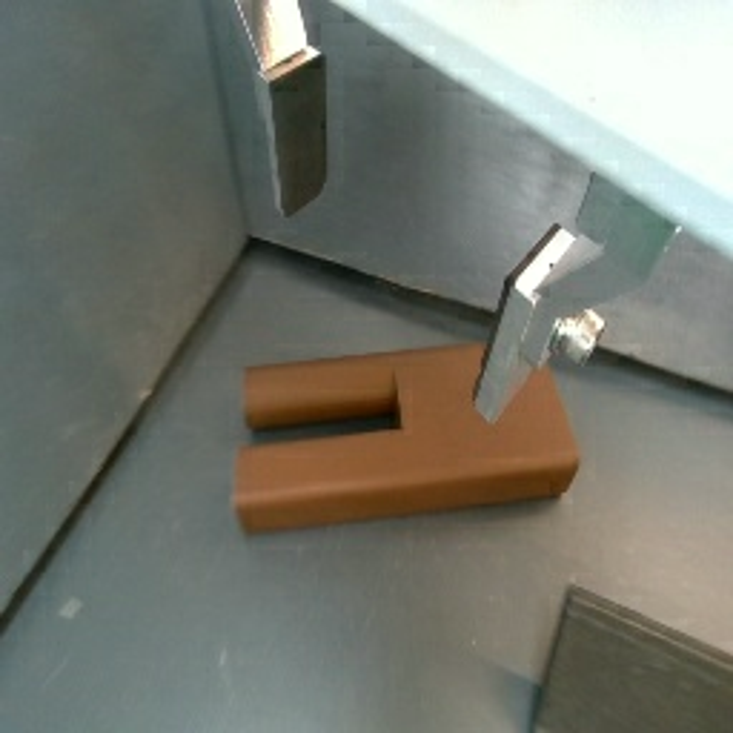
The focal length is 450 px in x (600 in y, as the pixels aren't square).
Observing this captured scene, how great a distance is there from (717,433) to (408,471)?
0.17m

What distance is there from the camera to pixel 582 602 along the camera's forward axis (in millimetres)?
152

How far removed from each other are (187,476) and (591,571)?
189mm

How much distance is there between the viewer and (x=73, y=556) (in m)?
0.20

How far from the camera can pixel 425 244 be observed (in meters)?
0.27

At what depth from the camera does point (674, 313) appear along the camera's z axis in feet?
0.76

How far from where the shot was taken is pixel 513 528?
0.20 m

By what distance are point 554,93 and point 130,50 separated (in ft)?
0.88

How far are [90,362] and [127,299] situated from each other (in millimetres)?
32

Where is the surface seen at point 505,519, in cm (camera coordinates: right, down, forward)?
(6.8, 5.2, 20.6)

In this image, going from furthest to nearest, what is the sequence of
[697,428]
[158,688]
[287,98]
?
[697,428] > [158,688] > [287,98]

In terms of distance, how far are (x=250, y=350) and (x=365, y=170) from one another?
107 mm

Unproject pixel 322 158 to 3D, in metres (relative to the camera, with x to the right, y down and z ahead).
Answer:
(-0.013, -0.059, 0.167)

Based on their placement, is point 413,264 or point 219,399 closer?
point 219,399

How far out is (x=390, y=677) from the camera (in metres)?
0.17

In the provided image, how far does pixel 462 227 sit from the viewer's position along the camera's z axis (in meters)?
0.26

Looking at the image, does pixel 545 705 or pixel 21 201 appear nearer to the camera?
pixel 545 705

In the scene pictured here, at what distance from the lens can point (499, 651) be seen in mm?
179

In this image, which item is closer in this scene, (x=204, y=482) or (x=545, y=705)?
(x=545, y=705)

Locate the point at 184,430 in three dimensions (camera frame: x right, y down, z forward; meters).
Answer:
(-0.090, 0.024, 0.233)

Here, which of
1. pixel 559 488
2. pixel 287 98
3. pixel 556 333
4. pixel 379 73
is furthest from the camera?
pixel 379 73

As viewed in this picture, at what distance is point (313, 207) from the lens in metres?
0.28

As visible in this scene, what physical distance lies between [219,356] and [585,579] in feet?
0.67
